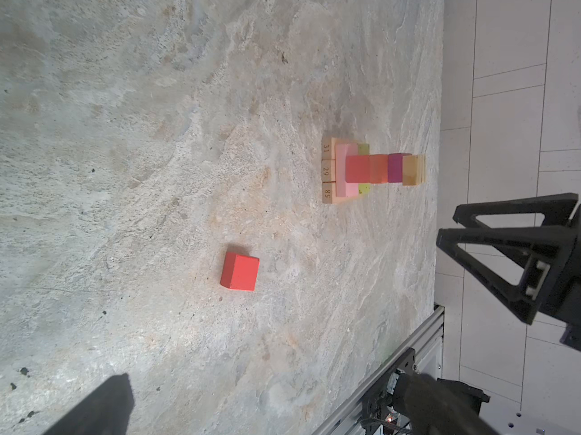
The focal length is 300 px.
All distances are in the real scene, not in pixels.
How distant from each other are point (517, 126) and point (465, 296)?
0.380 m

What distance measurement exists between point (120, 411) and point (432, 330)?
0.777 metres

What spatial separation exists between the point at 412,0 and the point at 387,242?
409mm

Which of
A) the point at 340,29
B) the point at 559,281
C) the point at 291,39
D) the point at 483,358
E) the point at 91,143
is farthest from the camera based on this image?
the point at 483,358

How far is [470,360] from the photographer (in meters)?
0.782

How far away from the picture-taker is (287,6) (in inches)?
12.44

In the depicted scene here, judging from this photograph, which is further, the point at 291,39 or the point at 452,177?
the point at 452,177

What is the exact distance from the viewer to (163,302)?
232 millimetres

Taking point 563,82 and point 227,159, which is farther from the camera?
point 563,82

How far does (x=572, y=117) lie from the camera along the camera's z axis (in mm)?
622

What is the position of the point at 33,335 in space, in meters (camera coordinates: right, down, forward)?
(-0.155, 0.066, 0.170)

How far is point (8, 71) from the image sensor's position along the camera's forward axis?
155 mm

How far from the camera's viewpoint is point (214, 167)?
10.19 inches

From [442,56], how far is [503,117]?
0.630ft

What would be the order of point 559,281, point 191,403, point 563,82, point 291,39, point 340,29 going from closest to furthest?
1. point 559,281
2. point 191,403
3. point 291,39
4. point 340,29
5. point 563,82

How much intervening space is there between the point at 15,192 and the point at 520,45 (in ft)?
2.829

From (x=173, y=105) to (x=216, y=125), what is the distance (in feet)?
0.134

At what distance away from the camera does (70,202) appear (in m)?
0.181

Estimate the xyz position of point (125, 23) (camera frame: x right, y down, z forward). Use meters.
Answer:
(-0.114, -0.124, 0.198)

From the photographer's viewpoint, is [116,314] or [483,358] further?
[483,358]

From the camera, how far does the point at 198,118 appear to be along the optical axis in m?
0.244

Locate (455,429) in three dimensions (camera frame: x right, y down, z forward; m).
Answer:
(0.039, 0.047, 0.074)

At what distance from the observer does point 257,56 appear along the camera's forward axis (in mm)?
288
